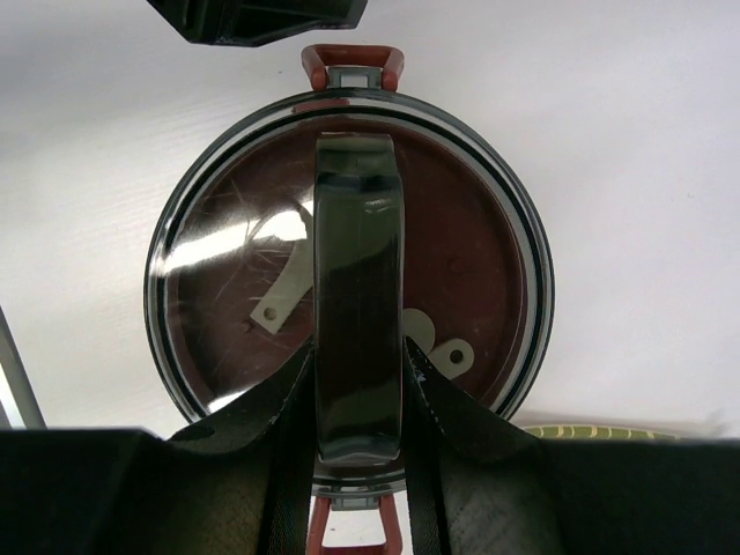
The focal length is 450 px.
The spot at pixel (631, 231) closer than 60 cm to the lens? Yep.
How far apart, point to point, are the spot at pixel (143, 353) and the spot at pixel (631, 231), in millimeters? Best guess: 390 mm.
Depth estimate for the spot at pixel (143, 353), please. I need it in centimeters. Maybe 33.0 cm.
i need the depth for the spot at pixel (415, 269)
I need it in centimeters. Roughly 16.7 cm.
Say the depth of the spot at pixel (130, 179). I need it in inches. Approximately 12.7 in.
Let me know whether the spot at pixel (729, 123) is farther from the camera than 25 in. Nope.
